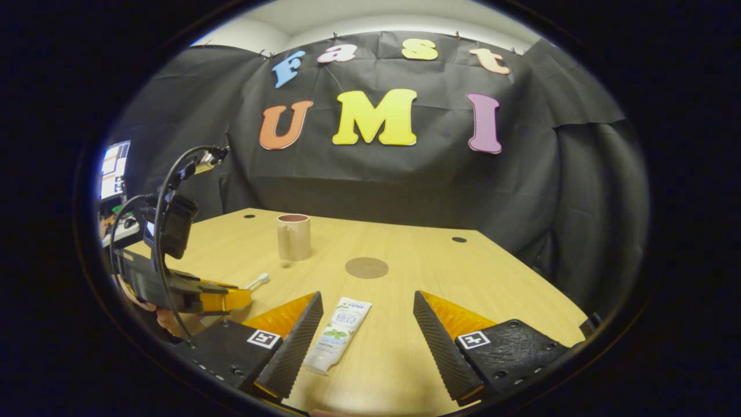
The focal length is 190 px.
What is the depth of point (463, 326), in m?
0.081
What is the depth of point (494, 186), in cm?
62.0
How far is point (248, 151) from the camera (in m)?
0.787
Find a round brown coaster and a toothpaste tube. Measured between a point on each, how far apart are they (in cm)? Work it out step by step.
Round brown coaster: at (363, 267), depth ≈ 38.8 cm
Toothpaste tube: at (322, 348), depth ≈ 13.9 cm
Difference in the image plane ≈ 4.3 cm
Depth difference = 38.8 - 13.9 = 24.9 cm
Straight-line distance = √(difference in the image plane² + depth difference²) = √(4.3² + 24.9²) = 25.3 cm
